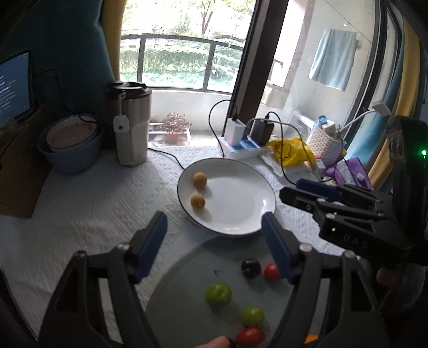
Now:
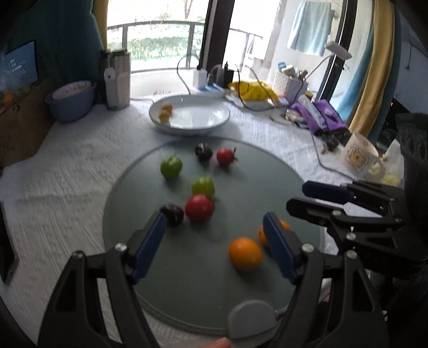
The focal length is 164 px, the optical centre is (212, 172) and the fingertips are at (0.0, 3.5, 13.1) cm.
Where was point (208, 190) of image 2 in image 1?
[259, 321]
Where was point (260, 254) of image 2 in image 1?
out of view
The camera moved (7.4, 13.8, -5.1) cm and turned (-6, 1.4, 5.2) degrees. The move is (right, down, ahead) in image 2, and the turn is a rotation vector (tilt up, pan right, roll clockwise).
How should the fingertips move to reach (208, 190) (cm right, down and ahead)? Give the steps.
Match in image 1: (259, 321)
Lens distortion: too large to triangulate
Depth by eye ≈ 20.1 cm
Right of the camera = (x - centre x) * depth / focal length = (208 - 212) * 20.1 / 164 = -0.5 cm
Down from the camera = (y - centre y) * depth / focal length = (190 - 172) * 20.1 / 164 = 2.2 cm
Offset = (right, down, depth) - fingertips = (-0.5, 2.2, 20.1) - (0.0, 3.5, 13.1) = (-0.5, -1.3, 7.0) cm
Would closing now pinch that exact spot? no
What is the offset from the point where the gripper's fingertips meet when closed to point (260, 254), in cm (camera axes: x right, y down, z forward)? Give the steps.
Match in image 1: out of view, so can't triangulate
Depth by eye ≈ 14.3 cm
Right of the camera ≈ 4.7 cm
Down from the camera ≈ 8.1 cm
Offset = (right, down, depth) - fingertips = (4.7, 8.1, 14.3) - (0.0, 3.5, 13.1) = (4.7, 4.6, 1.2) cm
Would closing now pinch that exact spot? no
